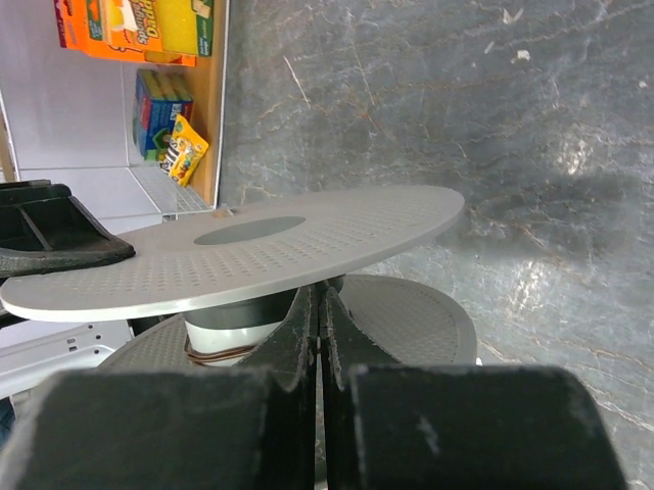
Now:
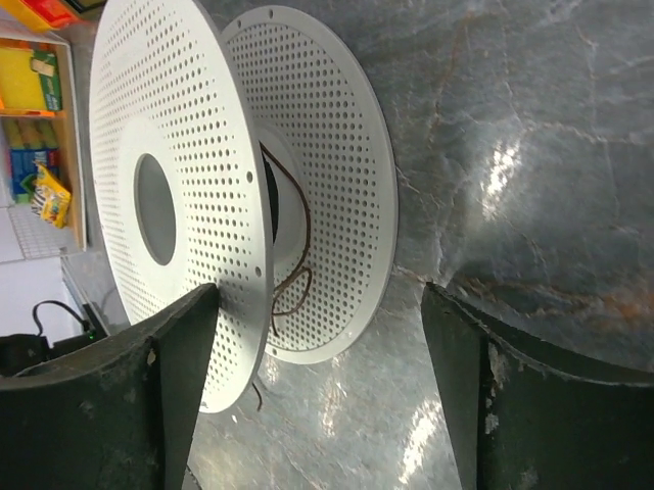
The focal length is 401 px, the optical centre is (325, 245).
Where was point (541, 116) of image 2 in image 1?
out of view
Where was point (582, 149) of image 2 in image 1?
out of view
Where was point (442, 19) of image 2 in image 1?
out of view
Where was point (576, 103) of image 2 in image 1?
out of view
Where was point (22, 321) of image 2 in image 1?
hidden
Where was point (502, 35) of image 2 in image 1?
out of view
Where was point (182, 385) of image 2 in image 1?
on the gripper
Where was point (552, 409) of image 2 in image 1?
on the gripper
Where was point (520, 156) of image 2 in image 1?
out of view
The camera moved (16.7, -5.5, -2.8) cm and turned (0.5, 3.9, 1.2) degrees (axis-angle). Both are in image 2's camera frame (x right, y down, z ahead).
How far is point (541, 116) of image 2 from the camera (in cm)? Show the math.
In image 1: out of view, so can't triangulate
Depth ≈ 11.9 cm
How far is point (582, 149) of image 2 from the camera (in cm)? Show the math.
In image 1: out of view, so can't triangulate
Depth ≈ 11.3 cm
